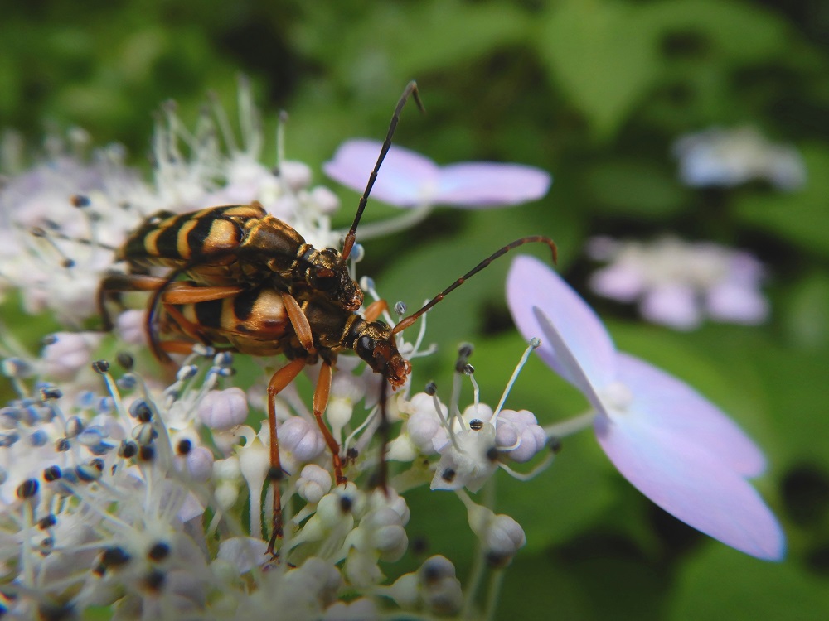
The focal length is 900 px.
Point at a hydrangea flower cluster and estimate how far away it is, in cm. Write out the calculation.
Location: (681, 280)
Edges: (589, 253), (764, 298)
Apparent size = √((764 − 589)² + (298 − 253)²) = 181 px
True size ≈ 8.5 cm
Depth = focal length × true size / apparent size = 900 × 8.5 / 181 = 42.3 cm
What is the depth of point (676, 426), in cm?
21.6
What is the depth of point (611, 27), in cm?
36.1
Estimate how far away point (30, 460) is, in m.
0.188
